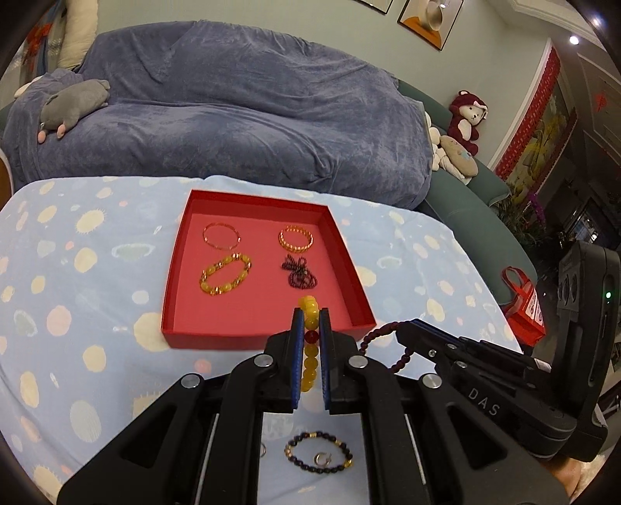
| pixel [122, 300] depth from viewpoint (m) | 0.225 |
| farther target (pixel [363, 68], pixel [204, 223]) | pixel [363, 68] |
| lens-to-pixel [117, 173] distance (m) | 0.637 |
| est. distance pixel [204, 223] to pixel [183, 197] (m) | 0.084 |
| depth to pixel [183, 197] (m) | 0.386 |
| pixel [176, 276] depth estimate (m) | 0.265 |
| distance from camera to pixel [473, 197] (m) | 1.294 |
